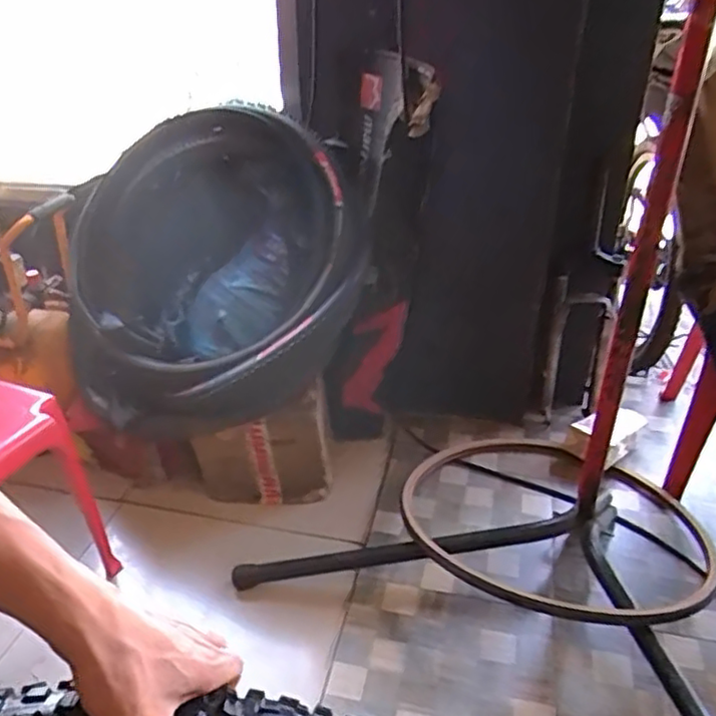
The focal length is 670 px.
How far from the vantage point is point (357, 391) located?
1.645 m

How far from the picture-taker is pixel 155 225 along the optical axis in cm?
163.9

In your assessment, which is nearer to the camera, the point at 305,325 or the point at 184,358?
the point at 305,325

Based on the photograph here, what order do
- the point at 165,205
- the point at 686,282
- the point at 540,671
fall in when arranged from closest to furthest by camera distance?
the point at 540,671 < the point at 686,282 < the point at 165,205

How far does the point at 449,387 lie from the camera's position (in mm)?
1978

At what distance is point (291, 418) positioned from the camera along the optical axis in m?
1.443

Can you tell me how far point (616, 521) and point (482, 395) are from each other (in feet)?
1.911

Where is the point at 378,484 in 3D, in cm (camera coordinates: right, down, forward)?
(4.9, 30.4, 161.1)

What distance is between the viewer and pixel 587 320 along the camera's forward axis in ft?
5.248

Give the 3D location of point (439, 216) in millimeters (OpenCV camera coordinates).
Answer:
(182, -316, 1501)

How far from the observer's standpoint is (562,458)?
1621 mm

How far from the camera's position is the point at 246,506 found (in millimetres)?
1565

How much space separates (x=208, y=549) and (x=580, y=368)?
1.007m

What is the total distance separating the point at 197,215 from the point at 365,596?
0.940 meters

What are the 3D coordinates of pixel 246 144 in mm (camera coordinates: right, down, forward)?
(-249, -474, 1499)

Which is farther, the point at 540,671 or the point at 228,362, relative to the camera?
the point at 228,362

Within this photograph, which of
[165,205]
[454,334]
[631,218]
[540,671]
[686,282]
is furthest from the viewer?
[631,218]

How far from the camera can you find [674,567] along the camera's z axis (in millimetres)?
1373

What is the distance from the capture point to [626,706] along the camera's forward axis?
1.135m

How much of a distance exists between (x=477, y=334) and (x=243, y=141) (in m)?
0.756

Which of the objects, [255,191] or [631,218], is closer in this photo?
[255,191]

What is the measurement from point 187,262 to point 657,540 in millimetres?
1232

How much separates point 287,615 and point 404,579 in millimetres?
246
